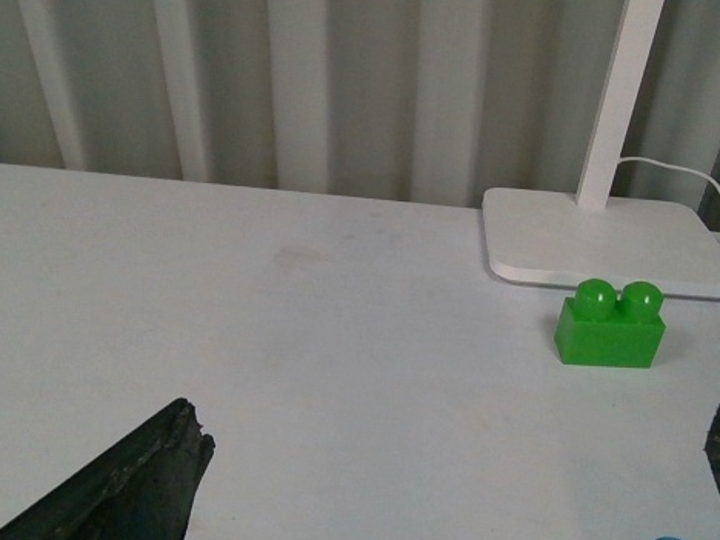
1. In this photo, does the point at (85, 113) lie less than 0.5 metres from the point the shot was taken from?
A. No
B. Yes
A
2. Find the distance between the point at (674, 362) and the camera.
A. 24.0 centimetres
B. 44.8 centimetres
B
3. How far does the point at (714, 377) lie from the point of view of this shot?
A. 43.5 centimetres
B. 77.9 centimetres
A
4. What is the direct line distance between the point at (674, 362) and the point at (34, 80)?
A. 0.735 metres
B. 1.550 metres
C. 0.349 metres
A
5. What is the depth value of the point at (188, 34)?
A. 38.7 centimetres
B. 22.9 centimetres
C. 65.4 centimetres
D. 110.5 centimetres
C
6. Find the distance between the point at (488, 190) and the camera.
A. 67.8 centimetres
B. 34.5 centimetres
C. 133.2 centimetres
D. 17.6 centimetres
A
